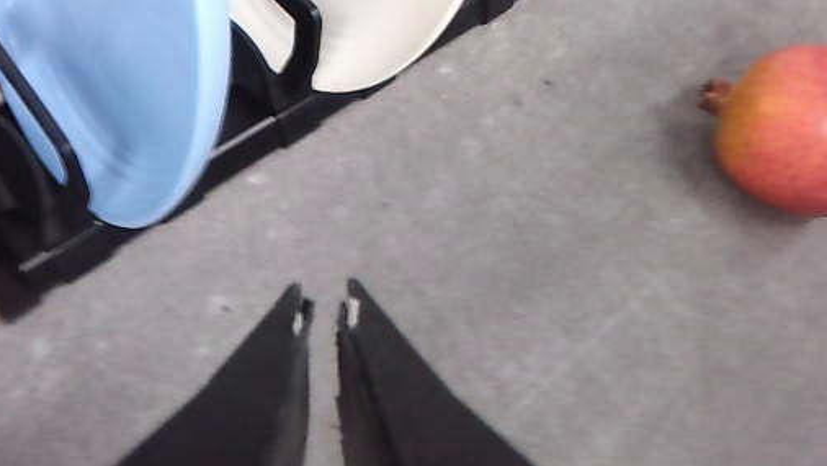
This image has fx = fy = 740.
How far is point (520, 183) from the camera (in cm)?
38.0
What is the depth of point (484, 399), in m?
0.317
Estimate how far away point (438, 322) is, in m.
0.336
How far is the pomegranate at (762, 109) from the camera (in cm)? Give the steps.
Physical span ≈ 7.0 cm
Endpoints: (762, 58), (762, 203)
Span in pixels = 203 - 58 = 145 px
Depth = focal length · physical span / span in pixels = 740 · 7.0 / 145 = 35.7 cm
